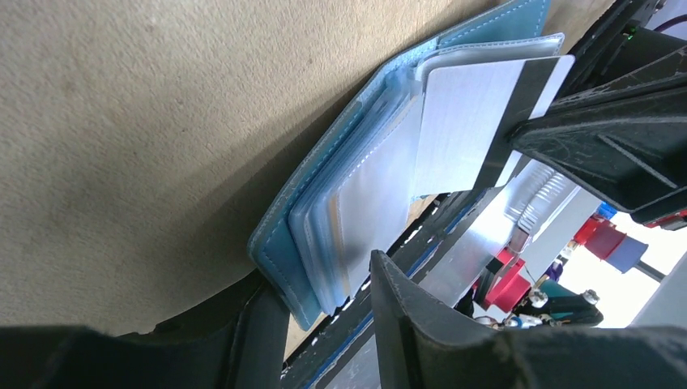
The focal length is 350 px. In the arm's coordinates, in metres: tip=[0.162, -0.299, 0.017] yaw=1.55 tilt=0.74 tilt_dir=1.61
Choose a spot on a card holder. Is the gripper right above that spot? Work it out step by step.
Card holder: at (514, 22)
Going straight down, the gripper lands at: (330, 254)
Offset right in the image ≈ 0.097 m
Offset up in the image ≈ 0.073 m
Image right, in the arm's axes = (cos(yaw), sin(yaw)) = (cos(1.55), sin(1.55)) = (0.021, 1.000)
Image up, in the arm's axes = (-sin(yaw), cos(yaw)) = (-1.000, 0.021)
Move = offset right · image right + offset up · image up = 0.097 · (0.021, 1.000) + 0.073 · (-1.000, 0.021) = (-0.071, 0.099) m
Goal = tip + move = (0.162, -0.299) + (-0.071, 0.099) = (0.091, -0.200) m
Distance to move = √((-0.071)² + 0.099²) = 0.122 m
Lined up (within 0.02 m)? 0.122 ≥ 0.02, so no
